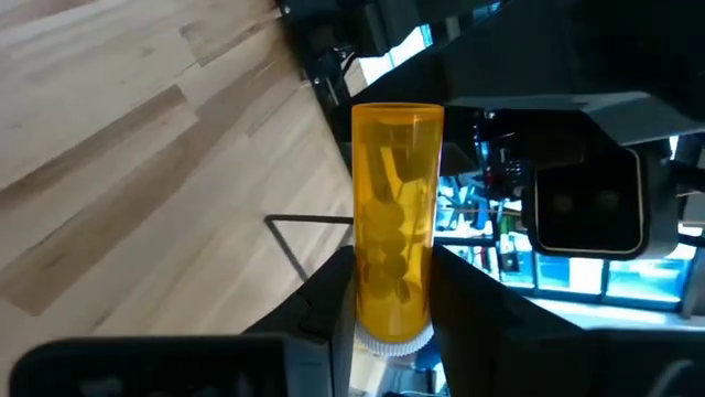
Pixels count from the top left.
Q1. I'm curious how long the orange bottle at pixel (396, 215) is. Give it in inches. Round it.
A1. 3 inches.

